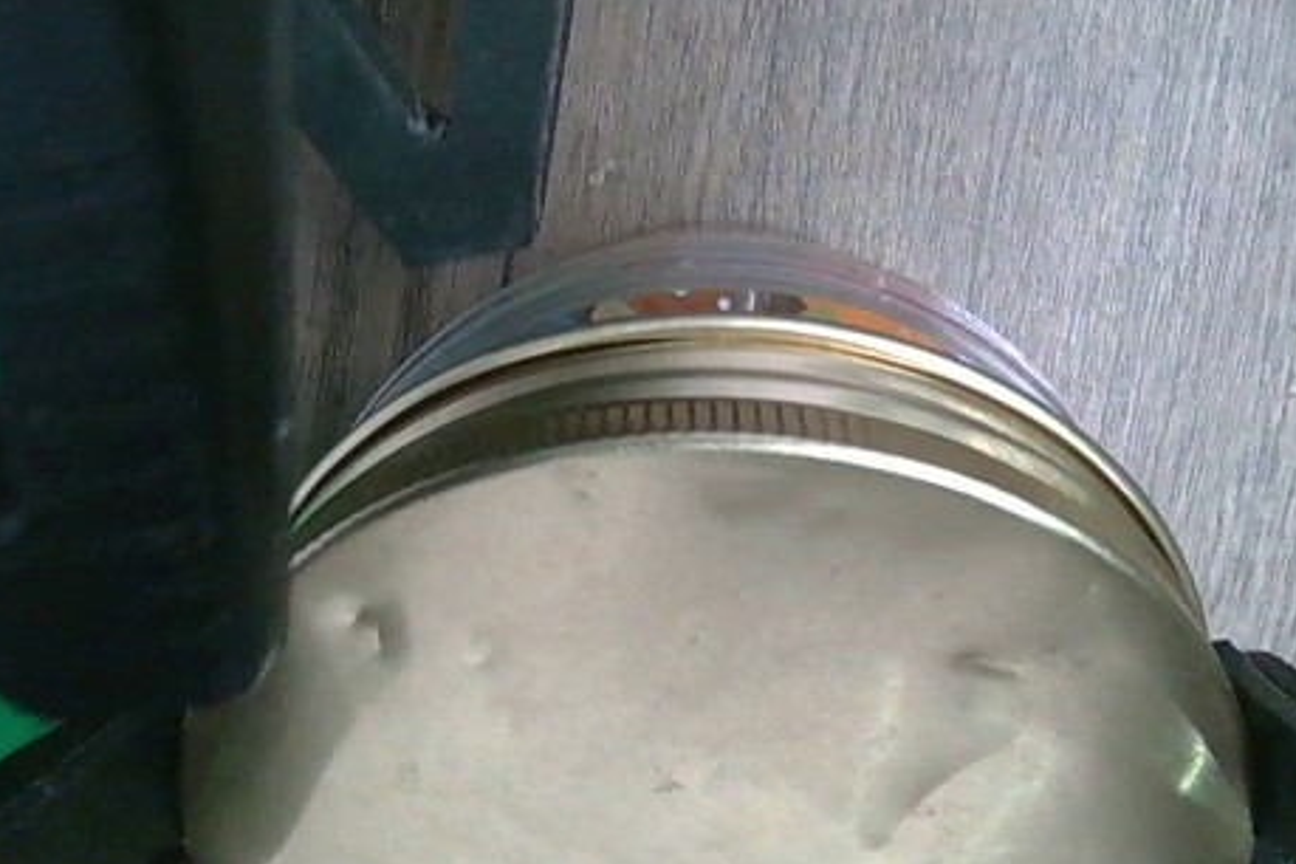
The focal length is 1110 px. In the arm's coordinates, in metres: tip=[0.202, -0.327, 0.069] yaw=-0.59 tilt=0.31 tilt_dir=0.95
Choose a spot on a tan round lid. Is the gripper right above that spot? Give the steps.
Tan round lid: pixel (690, 712)
Where the gripper would land: (713, 723)
Gap right in the picture: about -0.001 m
Gap up in the picture: about 0.011 m
Picture right, in the arm's axes = (cos(yaw), sin(yaw)) = (cos(-0.59), sin(-0.59)) = (0.831, -0.556)
Picture up, in the arm's axes = (-sin(yaw), cos(yaw)) = (0.556, 0.831)
Move = gap right * picture right + gap up * picture up = -0.001 * (0.831, -0.556) + 0.011 * (0.556, 0.831) = (0.005, 0.010) m
Goal = tip + move = (0.202, -0.327) + (0.005, 0.010) = (0.207, -0.317) m
Distance to move = sqrt(0.005^2 + 0.010^2) = 0.011 m
Lined up (within 0.02 m)? 0.011 < 0.02, so yes
